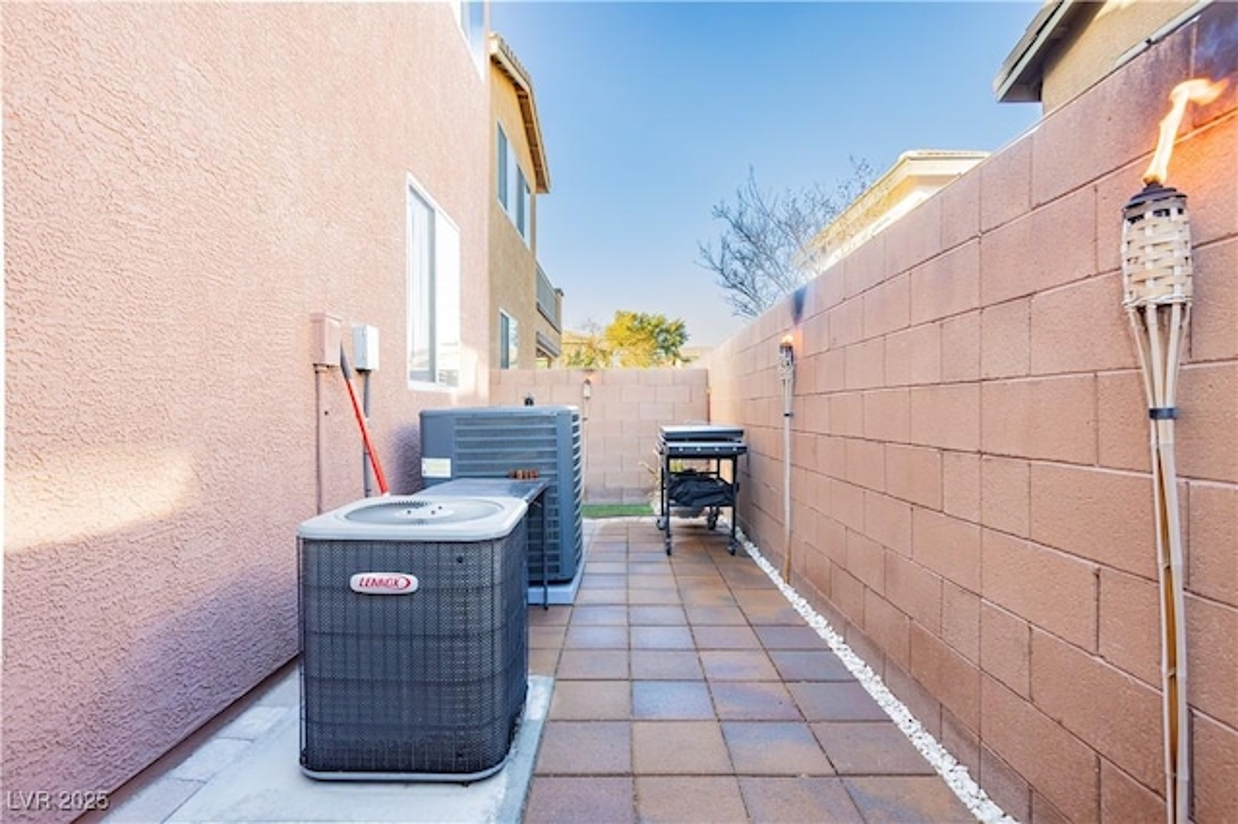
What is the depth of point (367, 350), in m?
3.172
